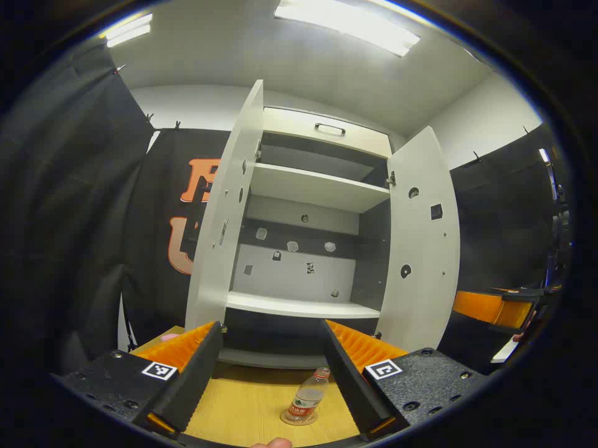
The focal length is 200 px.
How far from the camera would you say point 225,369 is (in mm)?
462

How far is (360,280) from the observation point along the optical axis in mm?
744

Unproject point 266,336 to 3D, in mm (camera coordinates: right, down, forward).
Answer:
(-113, 507, 662)

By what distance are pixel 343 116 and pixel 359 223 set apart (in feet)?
5.570

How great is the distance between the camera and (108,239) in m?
0.567

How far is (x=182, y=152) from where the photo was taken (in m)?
0.946

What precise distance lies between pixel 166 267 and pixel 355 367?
3.343ft

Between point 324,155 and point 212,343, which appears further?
point 324,155

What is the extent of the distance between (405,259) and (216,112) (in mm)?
1800

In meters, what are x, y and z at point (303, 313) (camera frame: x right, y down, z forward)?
(0.020, 0.276, 0.494)

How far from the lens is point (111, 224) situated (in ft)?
1.948

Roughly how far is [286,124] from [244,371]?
3.210 ft

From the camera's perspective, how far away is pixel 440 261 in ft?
1.222

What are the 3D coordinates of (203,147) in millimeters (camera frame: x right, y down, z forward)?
(-538, -511, 980)

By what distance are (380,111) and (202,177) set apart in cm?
207.4

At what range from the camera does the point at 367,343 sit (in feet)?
0.323

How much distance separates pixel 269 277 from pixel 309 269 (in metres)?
0.165

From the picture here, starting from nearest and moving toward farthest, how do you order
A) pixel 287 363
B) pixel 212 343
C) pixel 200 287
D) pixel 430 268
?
pixel 212 343 < pixel 200 287 < pixel 430 268 < pixel 287 363

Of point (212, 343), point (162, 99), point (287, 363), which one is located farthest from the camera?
point (162, 99)

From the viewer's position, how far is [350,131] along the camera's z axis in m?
0.642

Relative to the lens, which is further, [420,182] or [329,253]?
[329,253]

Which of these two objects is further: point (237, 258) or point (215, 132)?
point (215, 132)

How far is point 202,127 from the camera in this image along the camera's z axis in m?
1.036
